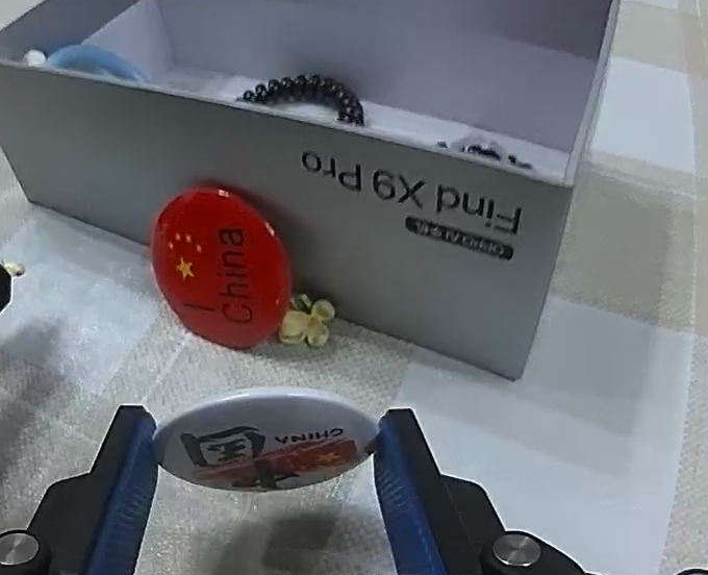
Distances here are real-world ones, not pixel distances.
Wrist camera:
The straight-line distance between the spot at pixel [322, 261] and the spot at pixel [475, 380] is 4.9 centimeters.
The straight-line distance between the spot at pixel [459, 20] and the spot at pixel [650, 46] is 13.1 centimeters.
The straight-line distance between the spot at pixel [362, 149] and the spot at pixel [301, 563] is 8.8 centimeters.
